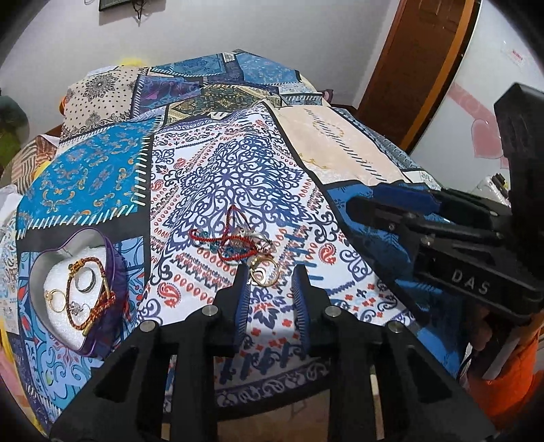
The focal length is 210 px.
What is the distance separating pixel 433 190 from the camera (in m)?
0.135

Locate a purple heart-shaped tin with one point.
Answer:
[73, 289]

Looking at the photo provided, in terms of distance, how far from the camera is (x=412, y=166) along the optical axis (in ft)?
0.927

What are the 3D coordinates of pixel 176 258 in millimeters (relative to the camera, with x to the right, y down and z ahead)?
(-61, 25, 121)

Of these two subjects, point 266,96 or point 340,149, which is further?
point 266,96

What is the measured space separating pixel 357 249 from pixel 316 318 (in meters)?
0.079

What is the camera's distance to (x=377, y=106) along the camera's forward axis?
5.312 ft

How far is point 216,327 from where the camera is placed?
7.3 cm

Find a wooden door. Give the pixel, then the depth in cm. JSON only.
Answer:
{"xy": [418, 68], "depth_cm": 104.3}

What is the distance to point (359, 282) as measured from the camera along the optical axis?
118 mm

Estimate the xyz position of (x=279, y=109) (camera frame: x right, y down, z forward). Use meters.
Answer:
(0.012, -0.180, 0.311)

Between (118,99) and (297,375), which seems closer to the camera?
(297,375)

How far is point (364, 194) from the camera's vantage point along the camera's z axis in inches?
7.09

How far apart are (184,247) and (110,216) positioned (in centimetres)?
11.6

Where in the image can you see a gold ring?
[264,271]

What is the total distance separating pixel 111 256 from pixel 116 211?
7.4 cm

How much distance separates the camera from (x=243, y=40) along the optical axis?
1006mm

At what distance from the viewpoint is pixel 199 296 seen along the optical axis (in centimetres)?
10.9

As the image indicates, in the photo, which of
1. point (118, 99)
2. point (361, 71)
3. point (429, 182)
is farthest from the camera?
point (361, 71)

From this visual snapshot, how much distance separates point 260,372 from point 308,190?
0.139m
